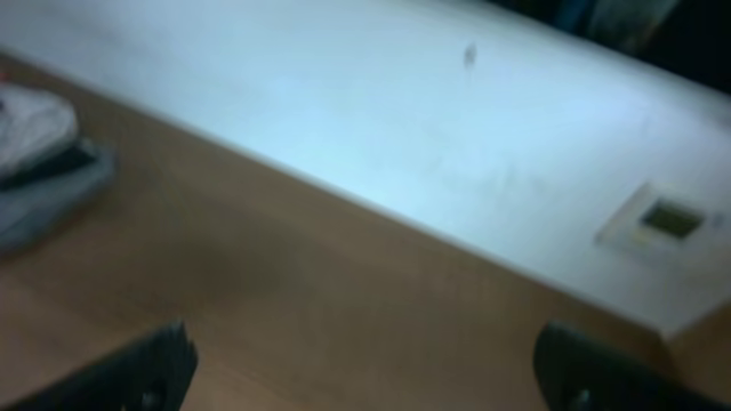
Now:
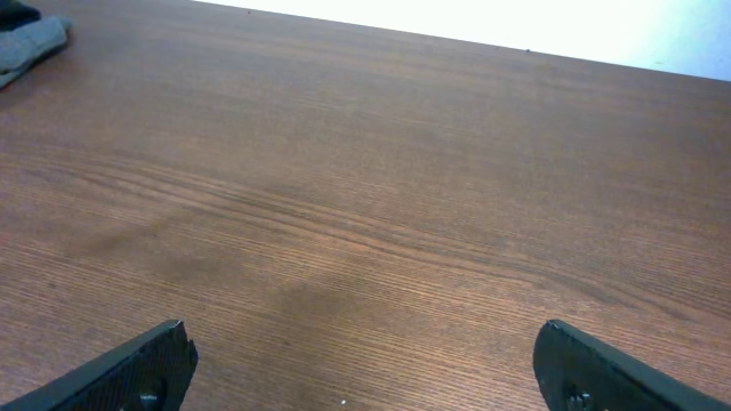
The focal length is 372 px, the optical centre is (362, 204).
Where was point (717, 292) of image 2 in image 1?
out of view
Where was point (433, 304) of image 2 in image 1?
out of view
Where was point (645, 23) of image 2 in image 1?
[529, 246]
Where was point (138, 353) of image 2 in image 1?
on the gripper
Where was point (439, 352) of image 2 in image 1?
out of view
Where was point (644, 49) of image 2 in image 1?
[528, 260]
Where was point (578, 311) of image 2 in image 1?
out of view
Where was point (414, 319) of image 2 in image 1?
out of view
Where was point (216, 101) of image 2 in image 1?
[215, 252]
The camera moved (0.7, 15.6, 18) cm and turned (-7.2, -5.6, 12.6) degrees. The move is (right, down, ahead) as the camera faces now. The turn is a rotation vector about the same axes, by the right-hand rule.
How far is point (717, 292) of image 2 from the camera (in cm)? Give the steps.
In image 1: out of view, so can't triangulate
Estimated depth ≈ 27.0 cm
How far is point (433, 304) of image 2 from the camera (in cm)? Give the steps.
In image 1: out of view, so can't triangulate
Estimated depth ≈ 25.1 cm
